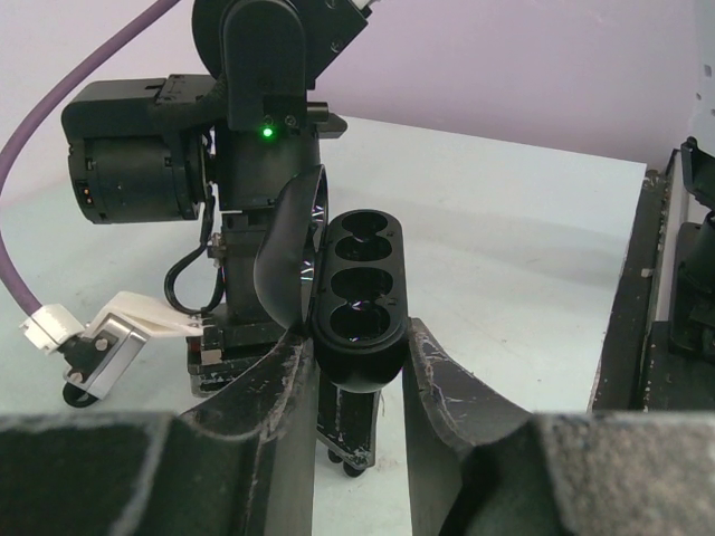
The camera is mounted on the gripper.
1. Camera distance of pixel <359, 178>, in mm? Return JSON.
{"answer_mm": 636}
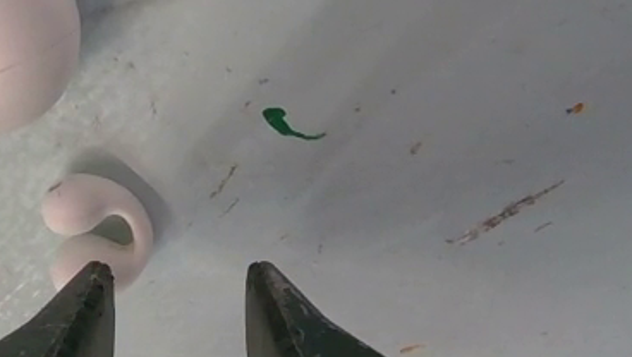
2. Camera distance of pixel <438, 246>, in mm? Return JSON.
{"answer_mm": 160}
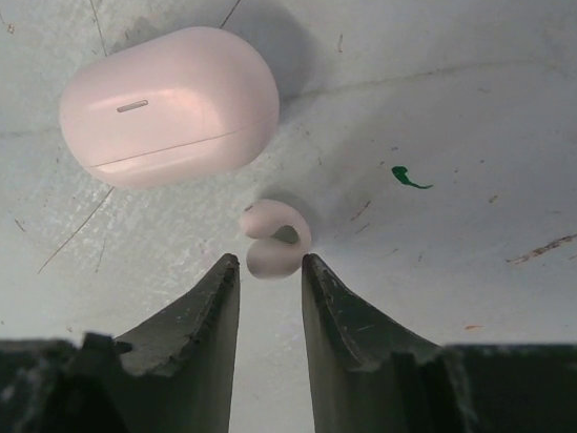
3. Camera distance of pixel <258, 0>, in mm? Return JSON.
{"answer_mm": 117}
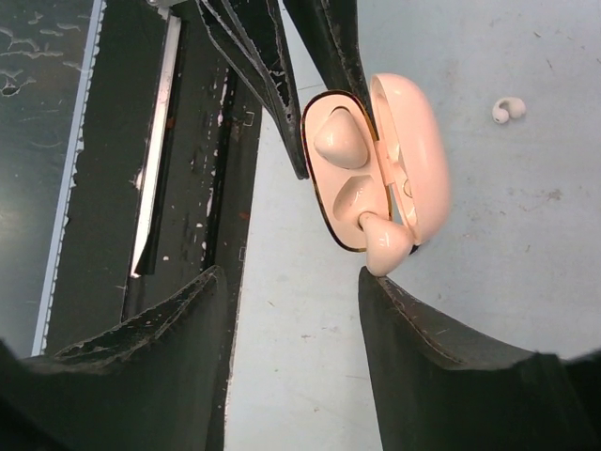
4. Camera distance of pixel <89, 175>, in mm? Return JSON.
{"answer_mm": 338}
